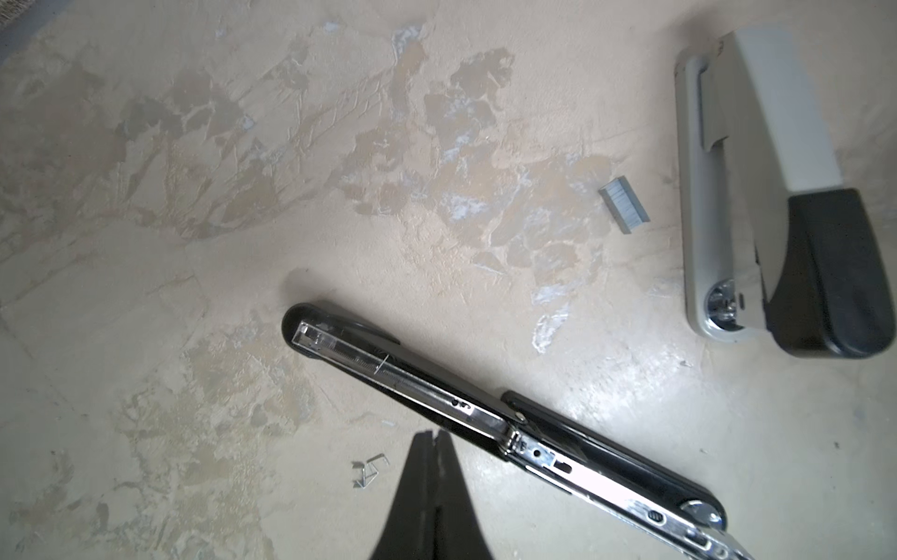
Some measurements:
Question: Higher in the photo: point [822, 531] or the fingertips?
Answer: The fingertips.

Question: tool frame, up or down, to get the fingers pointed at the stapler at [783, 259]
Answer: Up.

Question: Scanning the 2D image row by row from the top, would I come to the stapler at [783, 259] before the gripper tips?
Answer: Yes.

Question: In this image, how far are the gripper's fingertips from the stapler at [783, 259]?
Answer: 16.8 cm.

